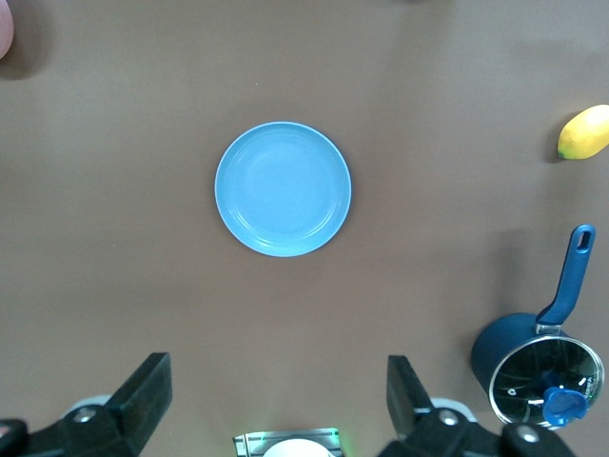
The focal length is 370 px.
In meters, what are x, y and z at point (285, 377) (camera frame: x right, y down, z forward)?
(-0.037, 0.261, 0.651)

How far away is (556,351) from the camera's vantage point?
0.545 meters

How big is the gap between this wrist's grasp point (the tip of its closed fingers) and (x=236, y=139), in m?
0.416

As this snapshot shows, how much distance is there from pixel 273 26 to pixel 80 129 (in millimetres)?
317

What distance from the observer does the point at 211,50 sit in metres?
0.507

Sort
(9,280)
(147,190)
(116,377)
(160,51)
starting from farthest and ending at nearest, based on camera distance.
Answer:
(116,377) > (9,280) > (147,190) > (160,51)

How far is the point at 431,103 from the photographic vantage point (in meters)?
0.527

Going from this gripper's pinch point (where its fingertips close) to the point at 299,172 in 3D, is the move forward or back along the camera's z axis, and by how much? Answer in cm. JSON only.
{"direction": "forward", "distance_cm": 38.5}

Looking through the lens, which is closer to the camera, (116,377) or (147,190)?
(147,190)

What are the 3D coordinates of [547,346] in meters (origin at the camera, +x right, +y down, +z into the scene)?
(0.357, 0.172, 0.541)

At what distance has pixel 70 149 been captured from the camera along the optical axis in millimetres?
543

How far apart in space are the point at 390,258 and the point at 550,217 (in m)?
0.257

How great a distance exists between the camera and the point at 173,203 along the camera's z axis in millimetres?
565

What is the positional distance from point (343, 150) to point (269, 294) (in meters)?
0.259

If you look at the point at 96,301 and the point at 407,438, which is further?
the point at 96,301

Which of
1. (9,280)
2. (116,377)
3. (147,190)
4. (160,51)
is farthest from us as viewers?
(116,377)

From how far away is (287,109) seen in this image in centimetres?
52.9

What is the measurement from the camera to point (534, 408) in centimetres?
56.2

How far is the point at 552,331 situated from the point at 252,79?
0.576 m

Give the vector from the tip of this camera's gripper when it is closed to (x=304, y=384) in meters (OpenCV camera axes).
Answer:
(0.007, 0.215, 0.491)

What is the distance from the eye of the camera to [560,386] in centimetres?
54.7

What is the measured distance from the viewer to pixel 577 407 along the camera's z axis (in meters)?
0.524

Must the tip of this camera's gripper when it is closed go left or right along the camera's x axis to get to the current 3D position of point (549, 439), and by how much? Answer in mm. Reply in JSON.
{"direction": "right", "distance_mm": 73}

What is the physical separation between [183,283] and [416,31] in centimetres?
51.3

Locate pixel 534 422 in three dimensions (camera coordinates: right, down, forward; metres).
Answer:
(0.356, 0.301, 0.570)

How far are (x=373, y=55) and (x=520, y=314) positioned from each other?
477 mm

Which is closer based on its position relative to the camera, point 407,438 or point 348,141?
point 407,438
